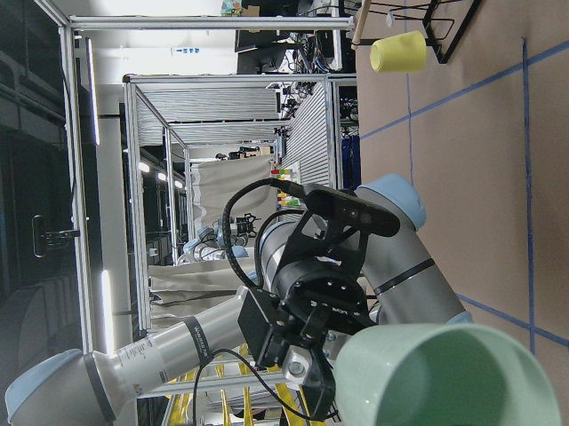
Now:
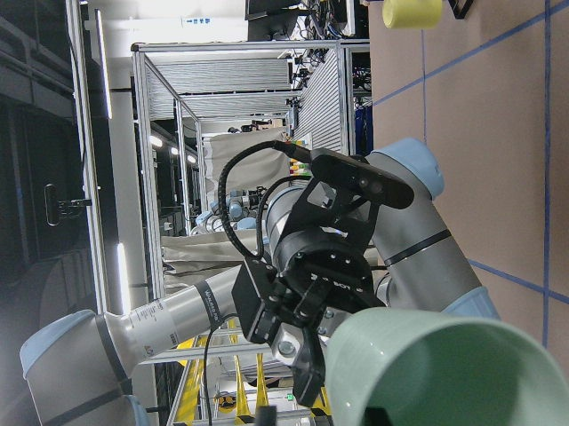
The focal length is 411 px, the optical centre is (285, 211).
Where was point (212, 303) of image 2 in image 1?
[201, 339]
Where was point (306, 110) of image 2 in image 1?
[294, 139]
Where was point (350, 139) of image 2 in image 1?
[337, 168]
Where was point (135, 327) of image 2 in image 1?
[124, 366]
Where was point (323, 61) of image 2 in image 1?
[310, 93]
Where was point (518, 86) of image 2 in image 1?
[499, 129]
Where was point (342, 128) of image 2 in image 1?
[330, 158]
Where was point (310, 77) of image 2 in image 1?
[298, 108]
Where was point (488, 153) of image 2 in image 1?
[472, 190]
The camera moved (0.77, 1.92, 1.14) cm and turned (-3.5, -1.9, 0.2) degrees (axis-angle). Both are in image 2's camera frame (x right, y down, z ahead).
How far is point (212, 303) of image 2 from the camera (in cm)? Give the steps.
In image 1: (201, 339)
Lens distortion: small
Without the rotation = (201, 339) rotated by (3.5, 1.9, -0.2) degrees = (217, 312)
Disparity in y = 312 - 303 = 9 px, too small to triangulate
Depth ~ 63.7 cm
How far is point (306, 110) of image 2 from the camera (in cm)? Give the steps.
In image 1: (294, 139)
Lens distortion: small
Without the rotation = (294, 139) rotated by (3.5, 1.9, -0.2) degrees = (308, 113)
Disparity in y = 113 - 110 = 3 px, too small to triangulate
Depth ~ 289.8 cm
